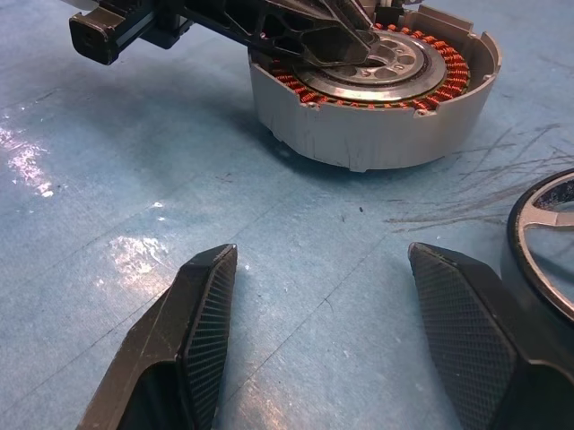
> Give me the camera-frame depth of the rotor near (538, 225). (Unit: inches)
4 inches
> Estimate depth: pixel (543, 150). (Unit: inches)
6 inches
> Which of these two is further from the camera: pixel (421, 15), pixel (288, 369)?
pixel (421, 15)
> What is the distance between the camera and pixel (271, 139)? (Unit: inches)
6 inches
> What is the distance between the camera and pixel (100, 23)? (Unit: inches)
4 inches
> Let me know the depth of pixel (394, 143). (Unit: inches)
5 inches
